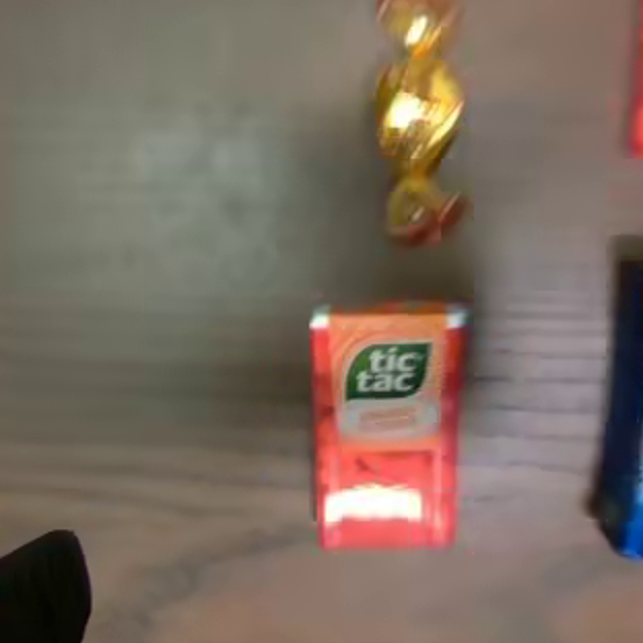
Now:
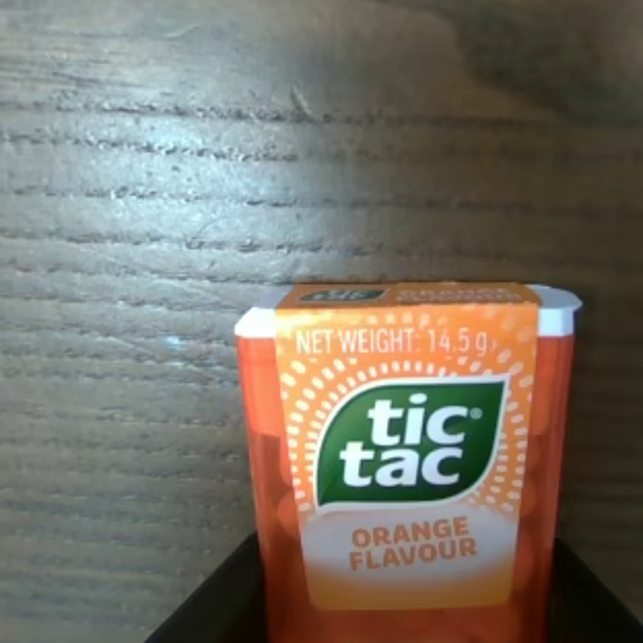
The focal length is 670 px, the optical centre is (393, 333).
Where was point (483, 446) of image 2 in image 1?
moved
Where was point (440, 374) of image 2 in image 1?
moved
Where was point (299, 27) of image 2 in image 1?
out of view
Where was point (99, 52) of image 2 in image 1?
out of view
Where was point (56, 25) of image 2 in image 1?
out of view
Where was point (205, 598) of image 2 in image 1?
on the gripper
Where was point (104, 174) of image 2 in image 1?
out of view
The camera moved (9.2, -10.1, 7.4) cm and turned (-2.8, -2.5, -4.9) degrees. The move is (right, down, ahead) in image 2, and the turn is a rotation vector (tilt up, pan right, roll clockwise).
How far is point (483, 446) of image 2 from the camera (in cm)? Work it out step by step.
In image 1: it moved, so can't triangulate
Depth by eye ≈ 7.5 cm
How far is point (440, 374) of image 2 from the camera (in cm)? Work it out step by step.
In image 1: it moved, so can't triangulate
Depth by eye ≈ 7.3 cm
